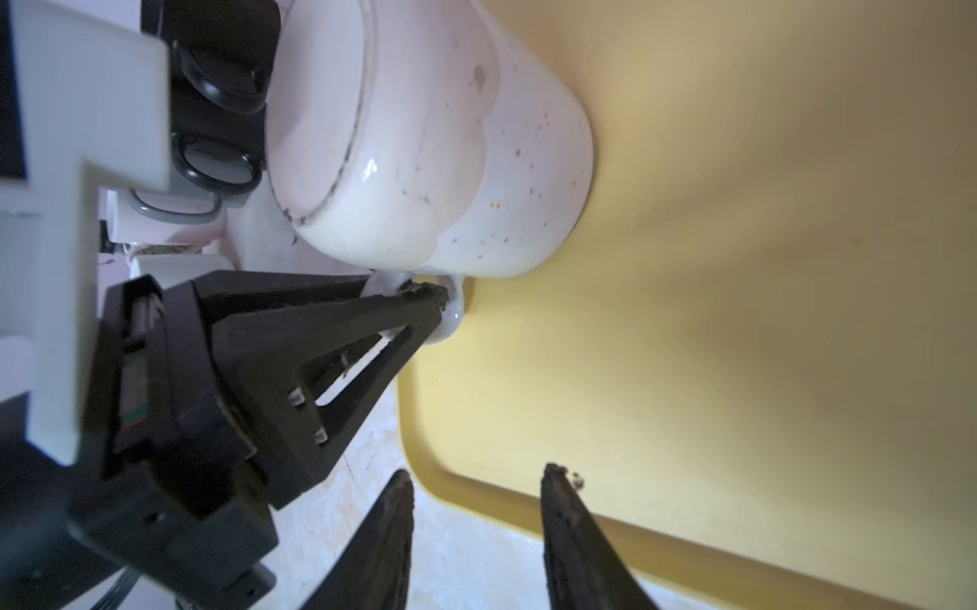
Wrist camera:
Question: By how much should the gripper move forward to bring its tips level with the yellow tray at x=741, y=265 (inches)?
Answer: Around 1.5in forward.

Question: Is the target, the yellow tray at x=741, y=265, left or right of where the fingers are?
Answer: The yellow tray at x=741, y=265? right.

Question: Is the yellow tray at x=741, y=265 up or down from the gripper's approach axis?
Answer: In the end effector's frame, pointing straight at the yellow tray at x=741, y=265 requires the gripper to move up.

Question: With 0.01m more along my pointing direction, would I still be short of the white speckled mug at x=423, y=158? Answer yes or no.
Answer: yes

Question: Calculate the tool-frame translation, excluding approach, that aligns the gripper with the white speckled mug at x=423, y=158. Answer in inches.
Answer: The gripper should go 0.5in to the left and 3.0in up.

